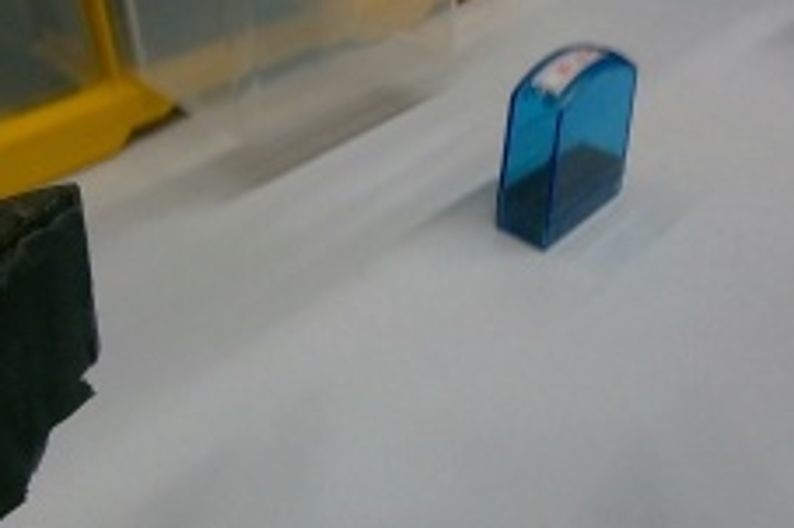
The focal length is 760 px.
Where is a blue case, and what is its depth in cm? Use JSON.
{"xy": [564, 145], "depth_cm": 24.1}
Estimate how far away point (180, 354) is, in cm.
22.0
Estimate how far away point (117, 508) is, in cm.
18.0
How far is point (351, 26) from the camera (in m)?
0.28
